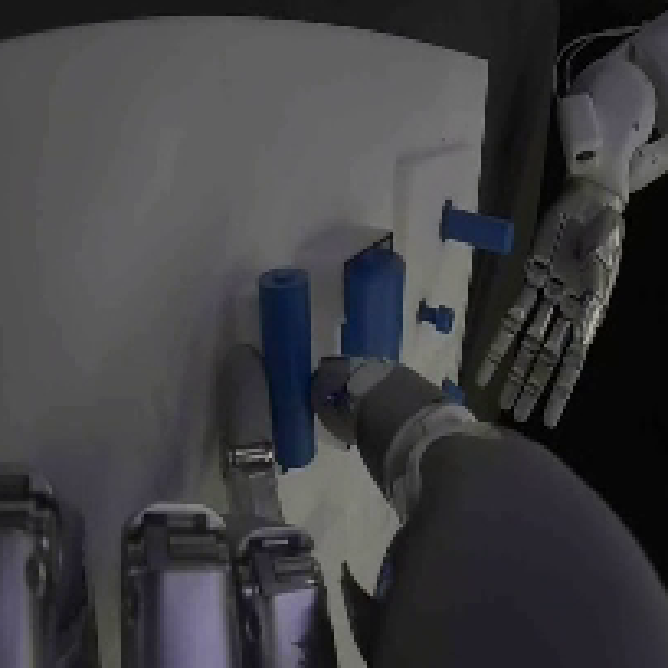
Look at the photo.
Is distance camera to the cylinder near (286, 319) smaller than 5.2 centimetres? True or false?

False

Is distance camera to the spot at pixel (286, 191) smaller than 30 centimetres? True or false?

True

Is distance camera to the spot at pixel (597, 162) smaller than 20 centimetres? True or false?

False

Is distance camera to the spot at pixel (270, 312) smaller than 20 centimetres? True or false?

True

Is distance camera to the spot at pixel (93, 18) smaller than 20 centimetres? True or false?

True

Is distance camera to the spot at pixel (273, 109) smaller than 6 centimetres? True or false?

False

